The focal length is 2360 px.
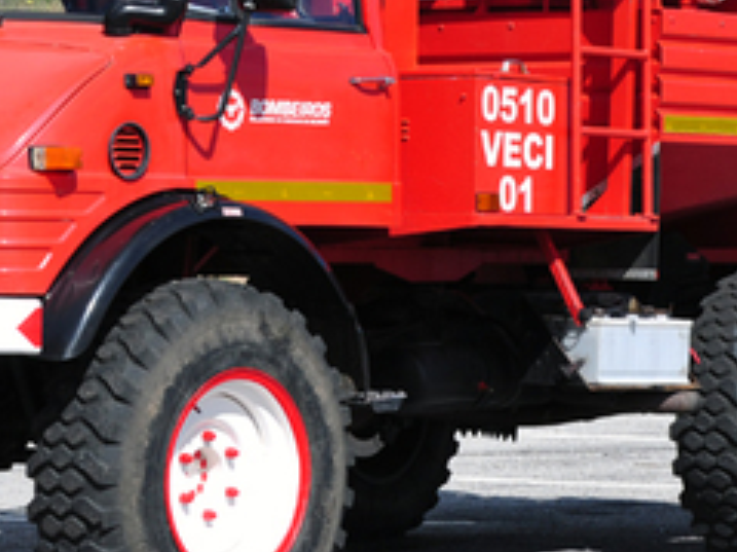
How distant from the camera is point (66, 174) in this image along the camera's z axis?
7.61 m

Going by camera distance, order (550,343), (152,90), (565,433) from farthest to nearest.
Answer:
1. (565,433)
2. (550,343)
3. (152,90)

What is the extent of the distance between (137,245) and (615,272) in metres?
3.24

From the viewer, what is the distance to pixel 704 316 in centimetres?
1043

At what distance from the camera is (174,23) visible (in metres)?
8.10

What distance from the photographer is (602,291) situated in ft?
34.0

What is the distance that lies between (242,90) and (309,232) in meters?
0.82

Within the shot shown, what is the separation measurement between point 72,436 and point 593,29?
3.35 meters

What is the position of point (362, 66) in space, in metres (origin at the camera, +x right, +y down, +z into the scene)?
(-0.02, -0.80, 8.96)

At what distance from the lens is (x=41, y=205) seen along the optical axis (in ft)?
24.7

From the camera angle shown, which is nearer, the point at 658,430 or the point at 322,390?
the point at 322,390

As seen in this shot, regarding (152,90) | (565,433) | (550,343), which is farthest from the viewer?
(565,433)

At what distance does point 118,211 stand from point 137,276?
47 centimetres

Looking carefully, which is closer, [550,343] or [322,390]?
[322,390]

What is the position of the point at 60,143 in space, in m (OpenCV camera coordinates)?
(-1.00, -0.43, 7.57)

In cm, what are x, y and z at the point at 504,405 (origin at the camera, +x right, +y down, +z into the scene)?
(57, 54, 1003)

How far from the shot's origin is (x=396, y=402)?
897 centimetres

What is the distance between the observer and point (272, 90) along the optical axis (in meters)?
8.52

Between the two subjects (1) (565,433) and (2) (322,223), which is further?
(1) (565,433)

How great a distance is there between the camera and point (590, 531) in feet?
39.6

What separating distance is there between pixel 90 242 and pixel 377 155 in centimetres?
169

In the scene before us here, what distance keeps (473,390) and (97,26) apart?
2.59 m

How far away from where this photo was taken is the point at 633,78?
985cm
